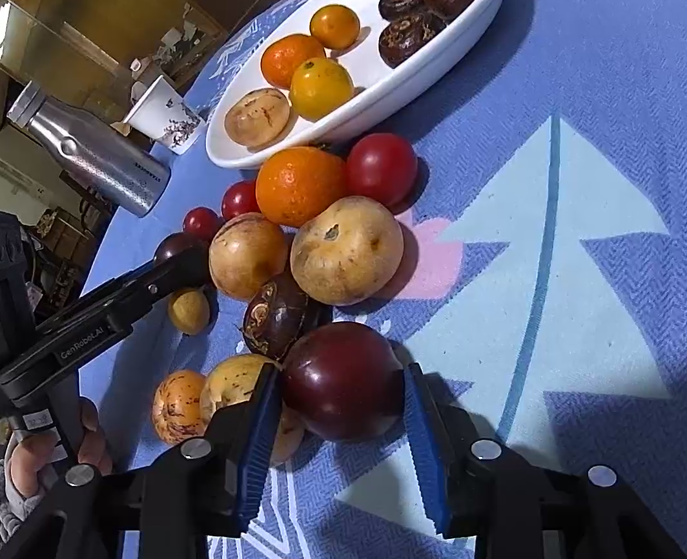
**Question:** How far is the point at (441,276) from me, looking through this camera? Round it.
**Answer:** Maybe 14 cm.

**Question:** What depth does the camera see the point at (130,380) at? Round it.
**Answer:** About 27 cm from the camera.

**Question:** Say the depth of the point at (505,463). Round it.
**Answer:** 7 cm from the camera.

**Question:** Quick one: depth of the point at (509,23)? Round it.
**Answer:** It's roughly 18 cm from the lens.

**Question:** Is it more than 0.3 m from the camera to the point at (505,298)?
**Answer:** No

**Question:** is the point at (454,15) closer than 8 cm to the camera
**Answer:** No

